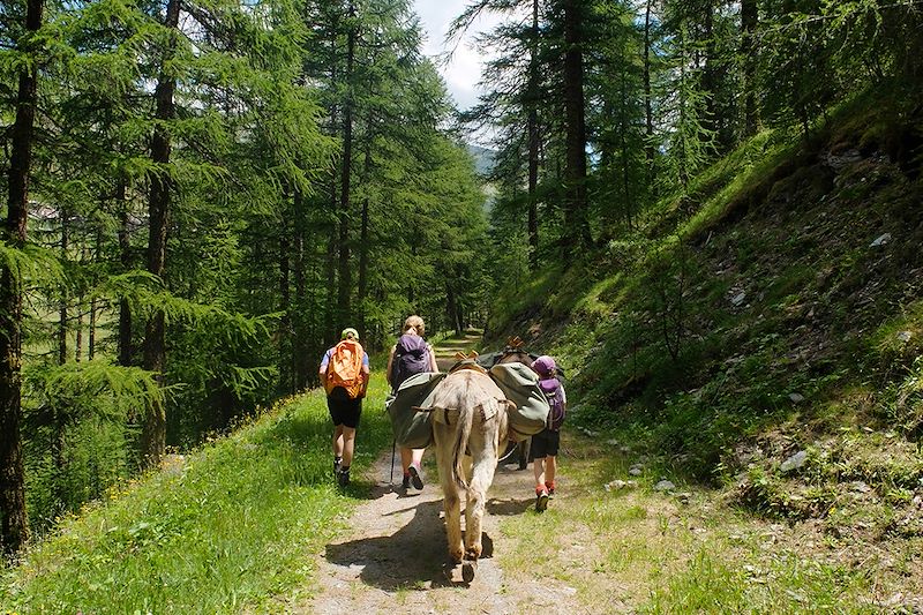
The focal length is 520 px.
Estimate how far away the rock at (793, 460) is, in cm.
470.7
